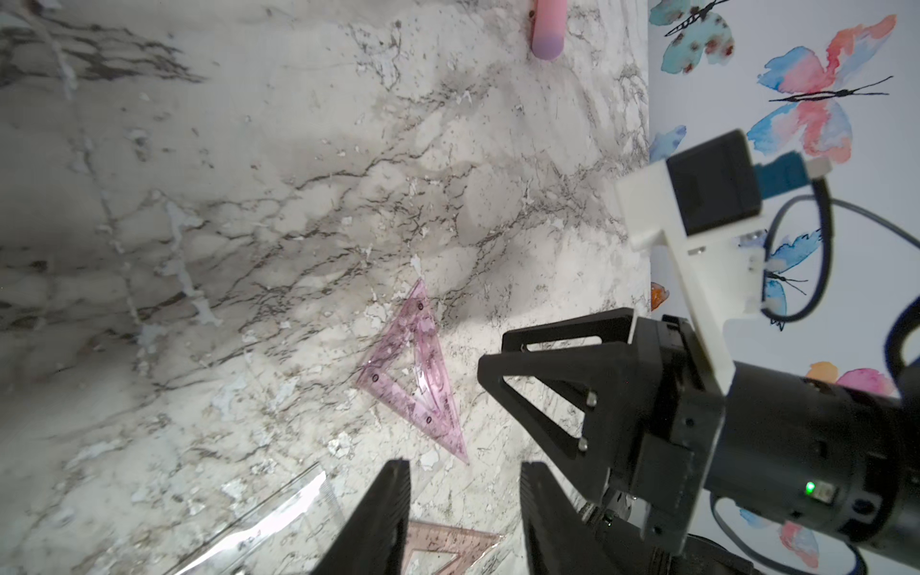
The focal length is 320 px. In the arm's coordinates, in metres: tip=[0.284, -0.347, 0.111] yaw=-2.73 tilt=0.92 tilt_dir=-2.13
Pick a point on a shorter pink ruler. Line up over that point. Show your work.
Shorter pink ruler: pixel (429, 412)
Where the gripper would land: (322, 400)
Error right in the picture: about 0.070 m
Error up in the picture: about -0.023 m
Picture right, in the arm's axes = (cos(yaw), sin(yaw)) = (cos(-2.73), sin(-2.73)) = (-0.916, -0.400)
Picture up, in the arm's axes = (-sin(yaw), cos(yaw)) = (0.400, -0.916)
Move = error right * picture right + error up * picture up = 0.070 * (-0.916, -0.400) + (-0.023) * (0.400, -0.916) = (-0.073, -0.007) m
New position = tip + move = (0.284, -0.347) + (-0.073, -0.007) = (0.211, -0.354) m
Distance to move = sqrt((-0.073)^2 + (-0.007)^2) = 0.073 m
Lined up before the move (within 0.02 m)? 0.073 >= 0.02, so no
